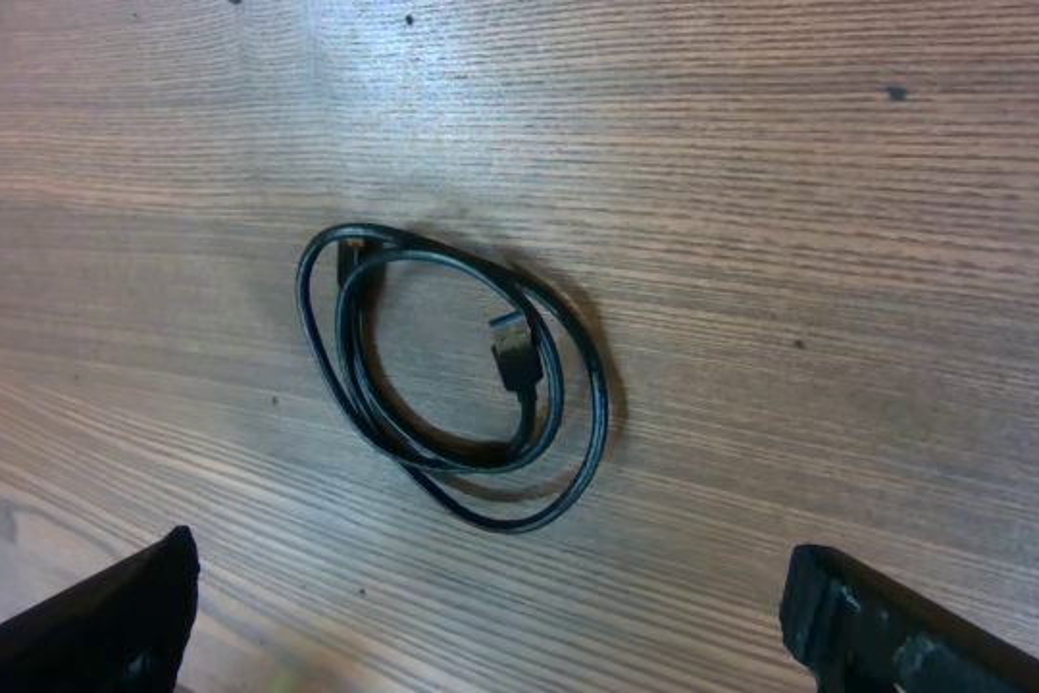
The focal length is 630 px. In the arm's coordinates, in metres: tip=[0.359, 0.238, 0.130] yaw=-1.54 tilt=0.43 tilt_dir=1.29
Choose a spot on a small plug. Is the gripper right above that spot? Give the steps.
Small plug: at (516, 355)
Spot straight below the gripper: (662, 338)
Error right in the image ≈ -0.043 m
Error up in the image ≈ -0.005 m
Image right, in the arm's axes = (cos(yaw), sin(yaw)) = (cos(-1.54), sin(-1.54)) = (0.031, -1.000)
Image up, in the arm's axes = (-sin(yaw), cos(yaw)) = (1.000, 0.031)
Move = error right × image right + error up × image up = -0.043 × (0.031, -1.000) + (-0.005) × (1.000, 0.031) = (-0.006, 0.043) m
Goal = tip + move = (0.359, 0.238) + (-0.006, 0.043) = (0.353, 0.281) m
Distance to move = √((-0.006)² + 0.043²) = 0.043 m
Lined up (within 0.02 m)? 0.043 ≥ 0.02, so no
